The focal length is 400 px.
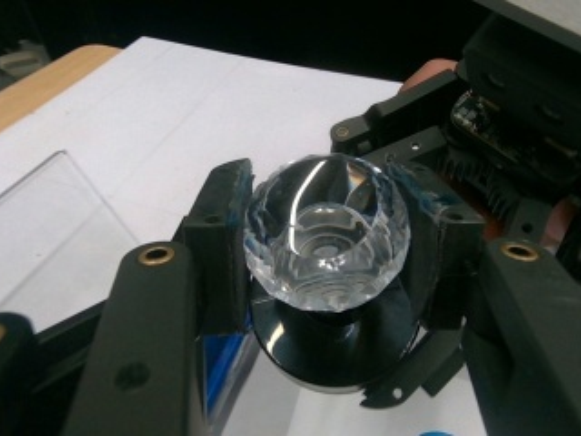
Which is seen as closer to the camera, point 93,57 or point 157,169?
point 157,169

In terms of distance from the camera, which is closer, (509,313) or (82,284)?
(509,313)

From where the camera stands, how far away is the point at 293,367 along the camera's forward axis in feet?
0.335

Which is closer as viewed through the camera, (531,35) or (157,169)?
(531,35)

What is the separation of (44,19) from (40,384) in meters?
1.515

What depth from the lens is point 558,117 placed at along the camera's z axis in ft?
0.367

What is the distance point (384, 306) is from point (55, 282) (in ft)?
0.790

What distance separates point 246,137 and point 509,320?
1.123 feet

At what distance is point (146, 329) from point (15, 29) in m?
2.389

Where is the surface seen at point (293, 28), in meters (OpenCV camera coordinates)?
(0.006, -0.378, 0.782)

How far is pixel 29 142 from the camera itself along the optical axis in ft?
1.205

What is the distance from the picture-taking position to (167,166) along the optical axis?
1.151 ft

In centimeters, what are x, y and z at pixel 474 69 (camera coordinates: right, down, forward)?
(5.8, -4.6, 12.2)

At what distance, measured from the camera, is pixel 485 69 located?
11.7 centimetres

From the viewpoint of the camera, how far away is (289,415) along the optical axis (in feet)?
0.684

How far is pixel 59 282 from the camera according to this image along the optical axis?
10.32 inches

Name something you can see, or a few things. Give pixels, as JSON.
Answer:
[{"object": "clear faceted knob", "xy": [327, 231]}]

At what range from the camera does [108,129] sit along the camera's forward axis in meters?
0.386
